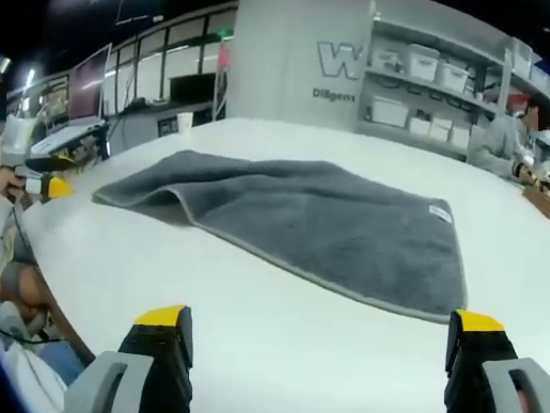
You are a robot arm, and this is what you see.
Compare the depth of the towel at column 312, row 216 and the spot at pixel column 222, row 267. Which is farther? It's the towel at column 312, row 216.
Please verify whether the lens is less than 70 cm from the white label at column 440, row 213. yes
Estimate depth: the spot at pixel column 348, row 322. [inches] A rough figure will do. 7 in, roughly.
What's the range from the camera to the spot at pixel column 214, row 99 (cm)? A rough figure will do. Its depth is about 265 cm.
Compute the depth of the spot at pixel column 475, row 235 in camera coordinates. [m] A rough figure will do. Its depth is about 0.30 m.
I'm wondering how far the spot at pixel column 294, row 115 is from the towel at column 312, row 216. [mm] About 2637 mm, straight-line.
